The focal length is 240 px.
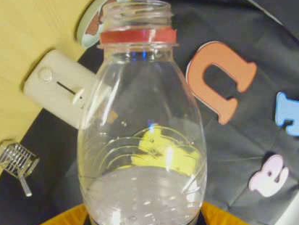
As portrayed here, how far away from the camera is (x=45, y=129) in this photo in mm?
761

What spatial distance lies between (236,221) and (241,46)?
3.456ft

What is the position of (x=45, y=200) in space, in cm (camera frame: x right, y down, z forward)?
(-38.9, 38.0, 77.4)

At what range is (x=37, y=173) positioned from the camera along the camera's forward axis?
2.500 feet

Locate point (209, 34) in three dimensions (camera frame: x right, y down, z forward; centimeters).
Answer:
(25.4, -37.8, 93.9)

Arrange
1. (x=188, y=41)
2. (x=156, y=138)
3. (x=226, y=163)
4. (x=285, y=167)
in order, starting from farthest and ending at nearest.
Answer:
(x=285, y=167) → (x=226, y=163) → (x=188, y=41) → (x=156, y=138)

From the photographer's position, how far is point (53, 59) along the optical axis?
44.8 centimetres

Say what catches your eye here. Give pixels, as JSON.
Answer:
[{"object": "uncapped clear bottle", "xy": [140, 146]}]

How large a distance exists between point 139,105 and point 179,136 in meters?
0.02

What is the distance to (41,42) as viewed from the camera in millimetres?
404

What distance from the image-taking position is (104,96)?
0.09 m

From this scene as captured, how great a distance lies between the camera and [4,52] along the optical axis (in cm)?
30.9

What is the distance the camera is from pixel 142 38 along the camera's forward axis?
8.7 centimetres

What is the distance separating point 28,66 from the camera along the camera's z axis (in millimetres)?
416

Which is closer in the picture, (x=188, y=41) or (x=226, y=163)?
(x=188, y=41)

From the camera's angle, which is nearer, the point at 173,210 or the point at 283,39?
the point at 173,210

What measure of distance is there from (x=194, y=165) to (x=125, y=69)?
0.05 meters

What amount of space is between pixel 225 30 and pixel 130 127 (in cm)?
103.5
